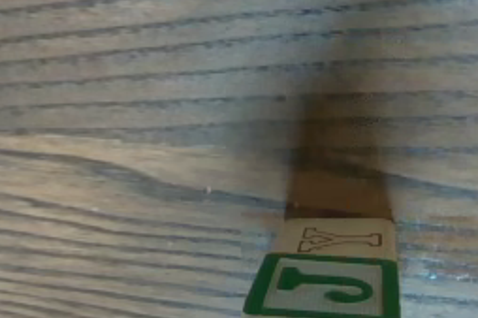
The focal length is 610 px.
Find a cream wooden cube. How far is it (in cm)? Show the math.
Pixel: (320, 303)
Edge pixels: (248, 299), (398, 311)
Span in pixels = √((398 − 248)² + (311 − 299)²) = 150 px
True span ≈ 3.0 cm
Depth = focal length × true span ÷ span in pixels = 610 × 3.0 ÷ 150 = 12.2 cm
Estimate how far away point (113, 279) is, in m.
0.183
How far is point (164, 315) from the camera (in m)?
0.185
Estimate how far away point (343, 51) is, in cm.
14.9
